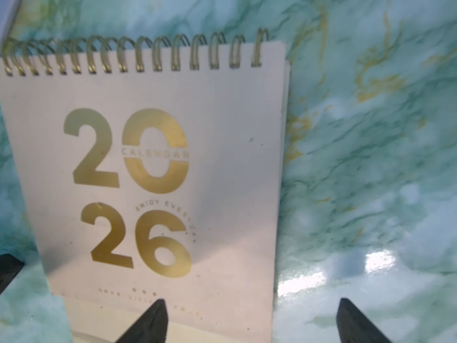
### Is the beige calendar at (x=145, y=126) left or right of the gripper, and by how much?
Left by 4.8 centimetres.

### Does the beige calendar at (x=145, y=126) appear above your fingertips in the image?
Yes.

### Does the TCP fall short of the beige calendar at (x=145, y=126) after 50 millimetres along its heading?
No.

